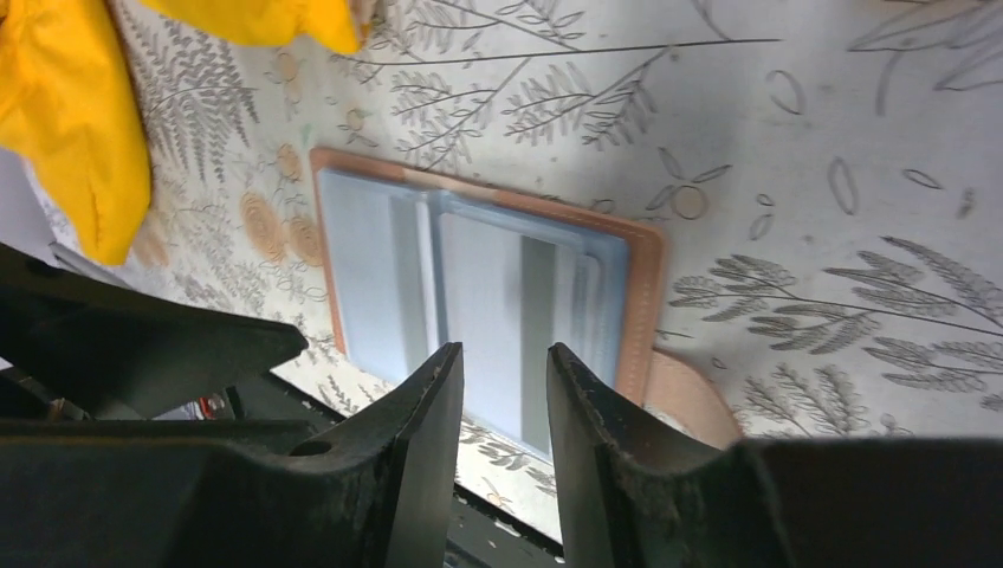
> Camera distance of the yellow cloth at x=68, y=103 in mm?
320
